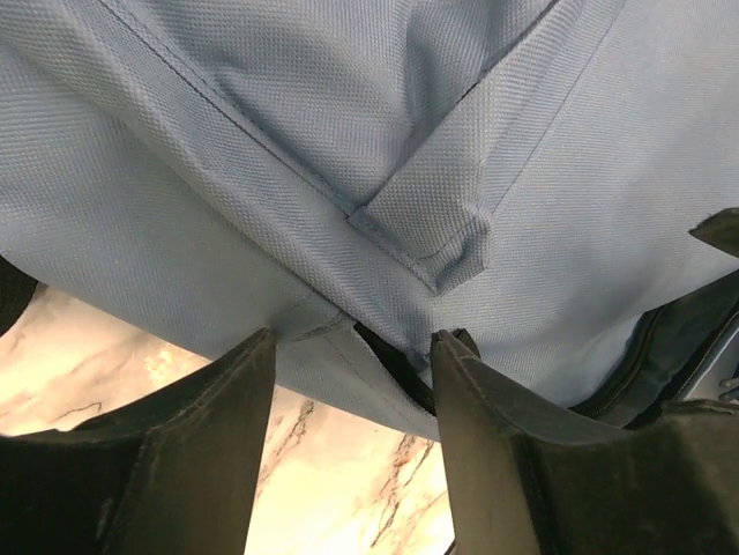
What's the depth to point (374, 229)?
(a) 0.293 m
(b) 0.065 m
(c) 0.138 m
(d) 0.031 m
(c)

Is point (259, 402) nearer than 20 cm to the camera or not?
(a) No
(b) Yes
(b)

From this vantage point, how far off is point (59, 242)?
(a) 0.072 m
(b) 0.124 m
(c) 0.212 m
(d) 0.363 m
(b)

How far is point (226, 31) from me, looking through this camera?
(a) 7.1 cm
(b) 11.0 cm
(b)

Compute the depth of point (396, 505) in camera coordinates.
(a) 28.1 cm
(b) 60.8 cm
(a)

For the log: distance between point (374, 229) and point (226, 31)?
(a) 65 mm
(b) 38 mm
(a)

